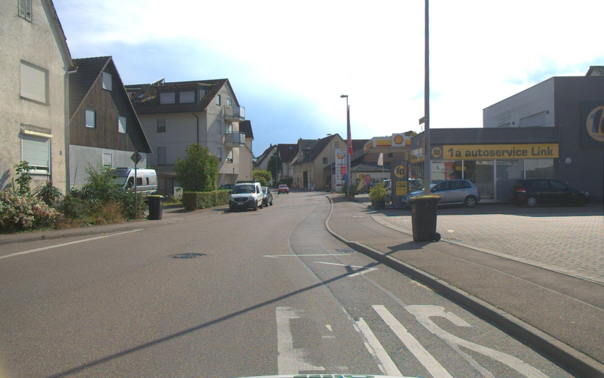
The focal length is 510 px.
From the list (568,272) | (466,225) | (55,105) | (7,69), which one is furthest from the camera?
(55,105)

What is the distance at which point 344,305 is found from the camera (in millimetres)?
6516

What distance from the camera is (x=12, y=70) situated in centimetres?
1896

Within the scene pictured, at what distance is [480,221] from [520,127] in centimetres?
1456

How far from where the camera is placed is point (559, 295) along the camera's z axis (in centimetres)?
630

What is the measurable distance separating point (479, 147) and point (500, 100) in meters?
10.2

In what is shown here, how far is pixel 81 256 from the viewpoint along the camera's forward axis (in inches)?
434

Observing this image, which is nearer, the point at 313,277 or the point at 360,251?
the point at 313,277

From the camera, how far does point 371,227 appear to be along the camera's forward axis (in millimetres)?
16419

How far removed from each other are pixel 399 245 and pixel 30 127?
15.9 metres

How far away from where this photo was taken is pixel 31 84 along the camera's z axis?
2016 cm

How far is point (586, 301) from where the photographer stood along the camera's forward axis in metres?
5.97

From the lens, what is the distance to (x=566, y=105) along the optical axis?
95.8ft

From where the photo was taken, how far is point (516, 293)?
6.50 m

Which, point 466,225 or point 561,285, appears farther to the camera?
point 466,225

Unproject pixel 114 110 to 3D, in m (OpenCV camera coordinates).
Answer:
(-14.14, -5.26, 37.36)

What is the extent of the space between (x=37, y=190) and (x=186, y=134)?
1257 inches

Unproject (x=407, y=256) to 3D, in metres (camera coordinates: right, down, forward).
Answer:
(1.95, 1.30, 9.85)

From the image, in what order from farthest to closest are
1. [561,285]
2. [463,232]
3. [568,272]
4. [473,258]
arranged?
[463,232]
[473,258]
[568,272]
[561,285]

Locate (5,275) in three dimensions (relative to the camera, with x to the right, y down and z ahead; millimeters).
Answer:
(-5102, 1450, 8598)

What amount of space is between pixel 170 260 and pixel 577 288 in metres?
7.38

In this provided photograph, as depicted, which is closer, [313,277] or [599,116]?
[313,277]

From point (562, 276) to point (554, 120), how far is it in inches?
973
